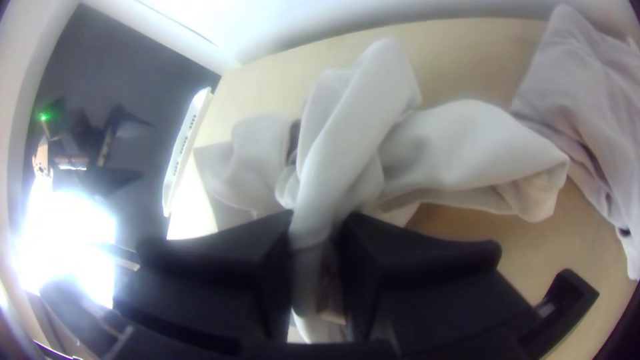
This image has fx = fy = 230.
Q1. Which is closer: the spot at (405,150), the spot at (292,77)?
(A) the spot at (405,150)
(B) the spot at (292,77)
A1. (A) the spot at (405,150)

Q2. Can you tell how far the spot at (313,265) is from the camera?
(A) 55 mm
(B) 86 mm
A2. (B) 86 mm

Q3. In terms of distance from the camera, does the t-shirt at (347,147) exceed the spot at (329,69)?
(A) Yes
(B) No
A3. (B) No

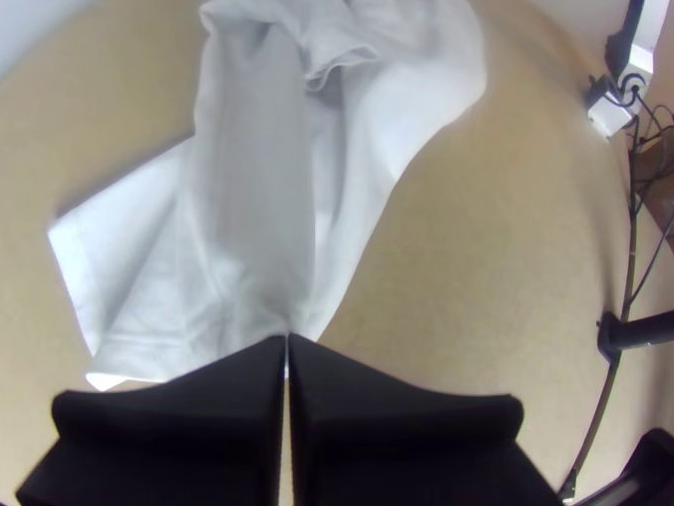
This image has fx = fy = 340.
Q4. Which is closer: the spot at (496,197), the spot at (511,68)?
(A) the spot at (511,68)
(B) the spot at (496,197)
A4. (B) the spot at (496,197)

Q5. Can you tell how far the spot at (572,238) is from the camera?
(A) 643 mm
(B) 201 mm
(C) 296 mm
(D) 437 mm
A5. (C) 296 mm

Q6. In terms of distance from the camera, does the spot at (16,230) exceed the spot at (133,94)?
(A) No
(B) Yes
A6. (A) No

